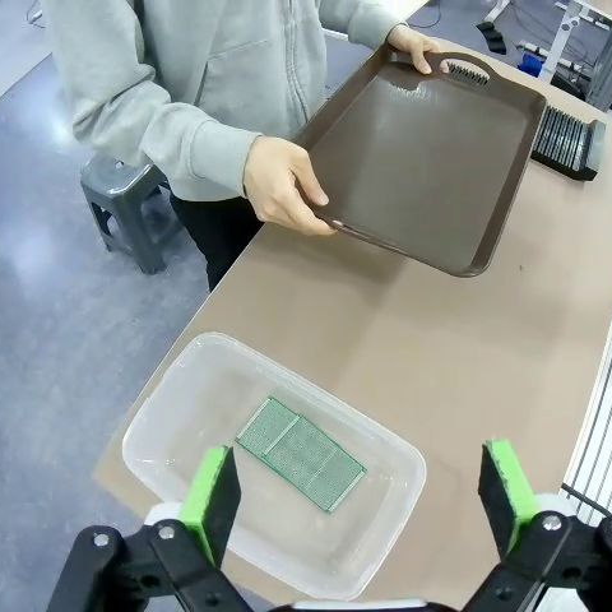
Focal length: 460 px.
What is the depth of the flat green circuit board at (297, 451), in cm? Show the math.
True size ≈ 16.3 cm
Opposite edges: (252, 416), (349, 491)
Size in pixels = √((349 − 252)² + (491 − 416)²) = 123 px
Depth = focal length × true size / size in pixels = 460 × 16.3 / 123 = 61.0 cm
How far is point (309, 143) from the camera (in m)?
0.583
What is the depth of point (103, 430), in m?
1.379
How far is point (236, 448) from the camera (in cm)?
58.1
